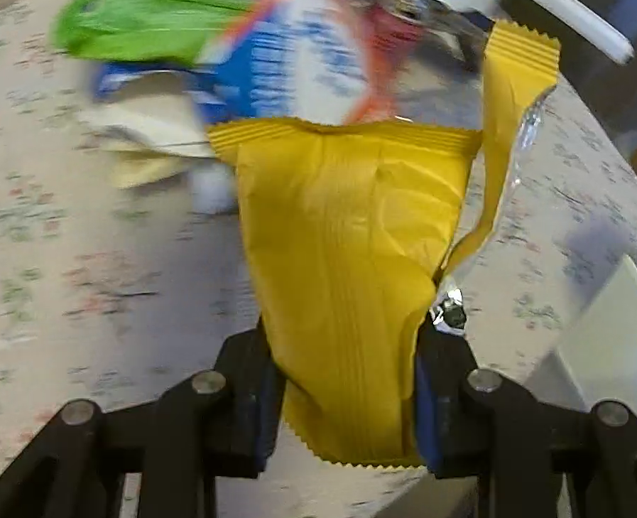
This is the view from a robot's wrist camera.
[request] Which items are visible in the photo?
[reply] Yellow wrapper, black gripper jaws, assorted colourful packaging, patterned surface
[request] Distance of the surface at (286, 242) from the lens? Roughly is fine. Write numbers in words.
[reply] Nine centimetres.
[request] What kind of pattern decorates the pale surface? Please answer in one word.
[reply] Floral
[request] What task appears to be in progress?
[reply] A gripper appears to be picking up or moving a torn packet from a cluttered surface.
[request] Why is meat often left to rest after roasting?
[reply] Resting helps the meat retain more of its juices when it is carved.
